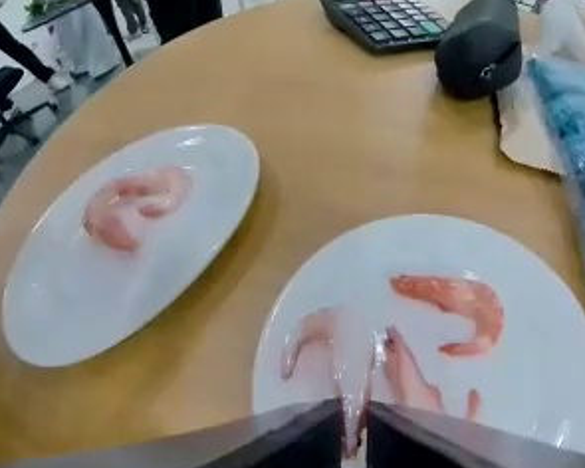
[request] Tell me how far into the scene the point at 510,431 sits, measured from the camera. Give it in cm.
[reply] approximately 8.3cm
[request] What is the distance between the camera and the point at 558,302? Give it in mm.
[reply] approximately 101mm
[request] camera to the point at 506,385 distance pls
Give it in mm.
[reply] approximately 93mm
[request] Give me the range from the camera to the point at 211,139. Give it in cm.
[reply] approximately 19.2cm
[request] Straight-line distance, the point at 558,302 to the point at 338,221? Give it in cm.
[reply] approximately 11.8cm
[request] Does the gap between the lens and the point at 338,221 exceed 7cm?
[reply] yes
